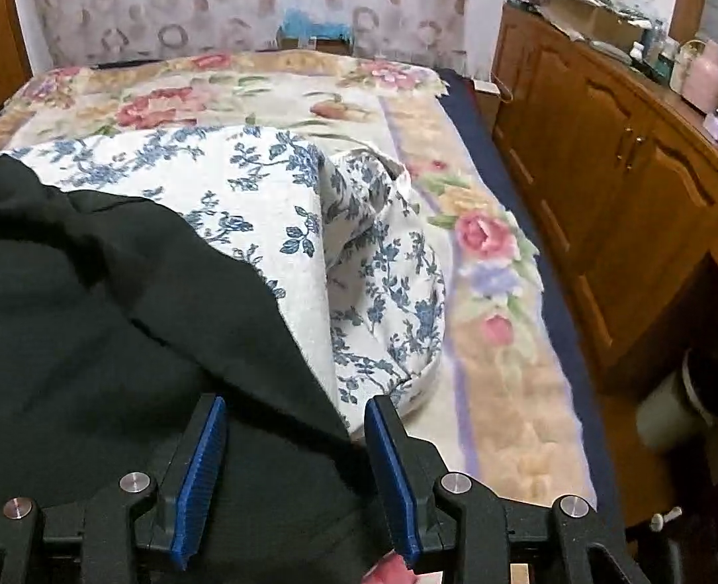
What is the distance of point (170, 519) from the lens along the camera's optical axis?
61mm

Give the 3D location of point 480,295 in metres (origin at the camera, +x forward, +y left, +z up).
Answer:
(0.569, -0.172, -0.004)

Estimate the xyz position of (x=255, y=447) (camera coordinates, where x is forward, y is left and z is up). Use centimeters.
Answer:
(10.7, 2.8, -4.4)

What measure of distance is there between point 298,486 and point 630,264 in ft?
3.598

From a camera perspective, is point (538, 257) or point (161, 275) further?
point (538, 257)

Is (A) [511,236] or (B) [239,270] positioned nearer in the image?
(B) [239,270]

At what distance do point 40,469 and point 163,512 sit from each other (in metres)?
0.055

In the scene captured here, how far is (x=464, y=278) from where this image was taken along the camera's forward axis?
1.915ft

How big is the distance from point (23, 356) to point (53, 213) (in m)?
0.072

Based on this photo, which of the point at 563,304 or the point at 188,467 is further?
the point at 563,304

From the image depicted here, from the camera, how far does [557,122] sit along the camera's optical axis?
1234 millimetres

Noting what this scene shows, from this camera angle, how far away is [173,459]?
0.077 metres

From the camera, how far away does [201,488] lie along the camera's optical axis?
7.6 cm

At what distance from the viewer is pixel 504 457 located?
16.38 inches

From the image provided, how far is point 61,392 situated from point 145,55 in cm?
209.4

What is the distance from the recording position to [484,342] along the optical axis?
516 mm

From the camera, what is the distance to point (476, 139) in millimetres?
929

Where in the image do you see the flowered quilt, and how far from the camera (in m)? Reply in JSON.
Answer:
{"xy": [298, 222], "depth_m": 0.199}

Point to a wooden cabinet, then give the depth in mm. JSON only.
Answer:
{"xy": [629, 195], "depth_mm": 893}
